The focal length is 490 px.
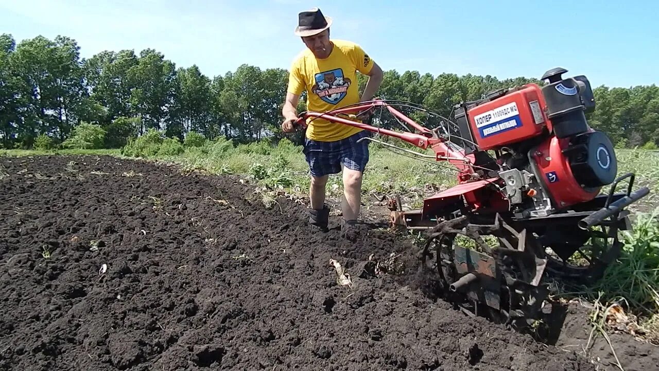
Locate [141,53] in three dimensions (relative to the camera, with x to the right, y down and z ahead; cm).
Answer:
(-1689, -1184, 4422)

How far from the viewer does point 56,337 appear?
2.61m

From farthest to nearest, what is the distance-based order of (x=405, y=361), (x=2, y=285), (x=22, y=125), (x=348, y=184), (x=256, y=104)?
(x=256, y=104) > (x=22, y=125) > (x=348, y=184) > (x=2, y=285) > (x=405, y=361)

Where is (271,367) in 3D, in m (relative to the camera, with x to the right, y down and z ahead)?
(-0.28, 0.88, 2.38)

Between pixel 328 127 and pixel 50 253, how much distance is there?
249 centimetres

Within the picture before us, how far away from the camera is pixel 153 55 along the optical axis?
43.8 m

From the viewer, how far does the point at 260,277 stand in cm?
346

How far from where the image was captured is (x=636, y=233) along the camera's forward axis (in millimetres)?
3211

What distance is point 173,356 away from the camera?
8.06 feet

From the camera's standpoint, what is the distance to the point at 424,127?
149 inches

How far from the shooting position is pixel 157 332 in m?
2.69

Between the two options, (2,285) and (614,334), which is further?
(2,285)

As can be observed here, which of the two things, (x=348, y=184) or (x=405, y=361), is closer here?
(x=405, y=361)

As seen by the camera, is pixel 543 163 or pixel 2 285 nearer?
pixel 543 163

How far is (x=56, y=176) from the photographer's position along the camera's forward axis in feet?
26.9

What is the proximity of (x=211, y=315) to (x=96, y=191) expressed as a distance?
171 inches

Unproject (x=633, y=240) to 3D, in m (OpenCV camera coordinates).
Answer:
(1.93, 0.35, 3.12)

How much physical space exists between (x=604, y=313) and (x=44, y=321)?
10.4 feet

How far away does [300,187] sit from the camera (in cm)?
729

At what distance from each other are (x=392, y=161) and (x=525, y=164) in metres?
8.97

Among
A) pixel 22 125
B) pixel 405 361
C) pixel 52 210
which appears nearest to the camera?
pixel 405 361

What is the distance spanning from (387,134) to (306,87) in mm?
1155

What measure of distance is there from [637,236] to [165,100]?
4579cm
